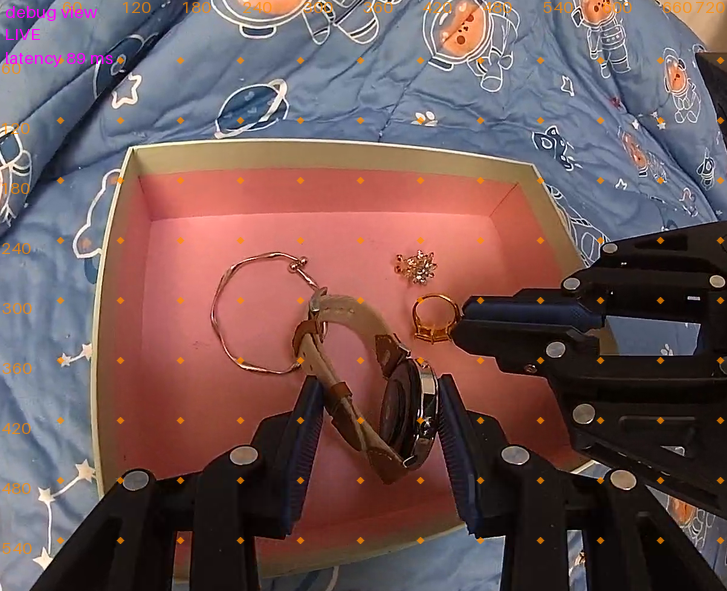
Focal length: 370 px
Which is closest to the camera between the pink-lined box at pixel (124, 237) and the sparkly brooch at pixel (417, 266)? the pink-lined box
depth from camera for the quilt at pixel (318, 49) around 19.2 cm
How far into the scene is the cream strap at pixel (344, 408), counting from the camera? around 11.4 cm
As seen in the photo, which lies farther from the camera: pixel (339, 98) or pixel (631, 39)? pixel (631, 39)
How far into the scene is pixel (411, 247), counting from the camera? around 19.0 cm
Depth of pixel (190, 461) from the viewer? around 12.0 cm
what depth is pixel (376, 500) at around 13.2 cm
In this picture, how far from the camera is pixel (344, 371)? around 15.3 cm
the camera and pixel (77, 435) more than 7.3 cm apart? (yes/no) yes
